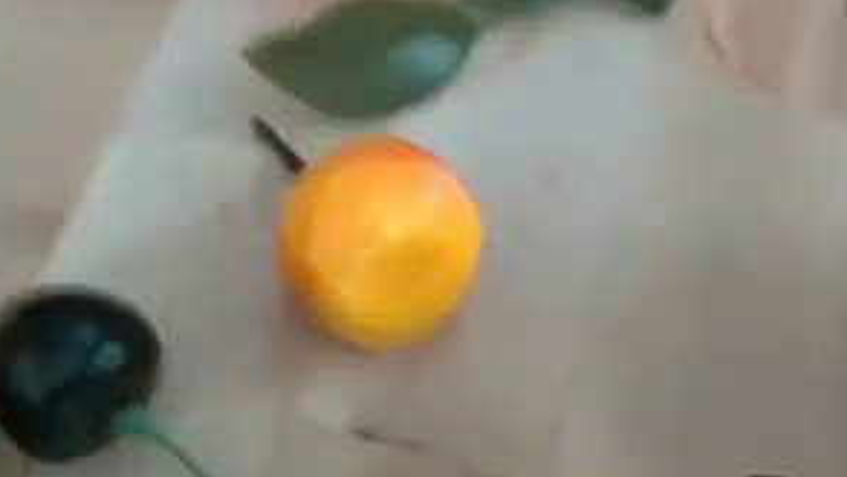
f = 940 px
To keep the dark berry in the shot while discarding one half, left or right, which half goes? right
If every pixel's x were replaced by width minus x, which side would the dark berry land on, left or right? right
